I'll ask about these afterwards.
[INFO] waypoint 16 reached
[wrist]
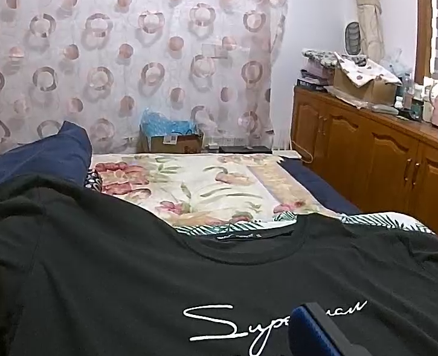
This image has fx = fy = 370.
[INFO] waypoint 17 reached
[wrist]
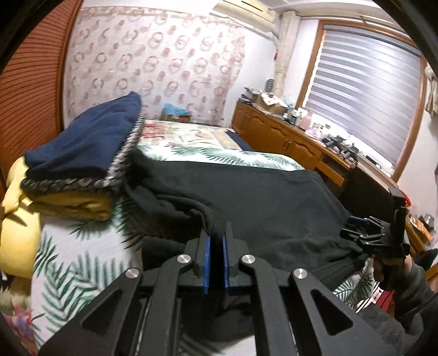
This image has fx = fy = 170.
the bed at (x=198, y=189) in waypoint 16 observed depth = 1.32 m
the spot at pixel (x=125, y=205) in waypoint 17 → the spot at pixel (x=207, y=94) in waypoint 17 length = 2.16 m
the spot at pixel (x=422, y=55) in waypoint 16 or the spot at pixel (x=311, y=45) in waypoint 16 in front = The spot at pixel (x=422, y=55) in waypoint 16
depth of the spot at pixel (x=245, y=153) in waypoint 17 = 0.51 m
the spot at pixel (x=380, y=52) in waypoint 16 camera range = 2.11 m
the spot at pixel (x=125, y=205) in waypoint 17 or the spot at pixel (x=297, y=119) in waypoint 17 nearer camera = The spot at pixel (x=125, y=205) in waypoint 17
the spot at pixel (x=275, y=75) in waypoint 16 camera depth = 2.39 m
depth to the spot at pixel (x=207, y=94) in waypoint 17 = 2.03 m
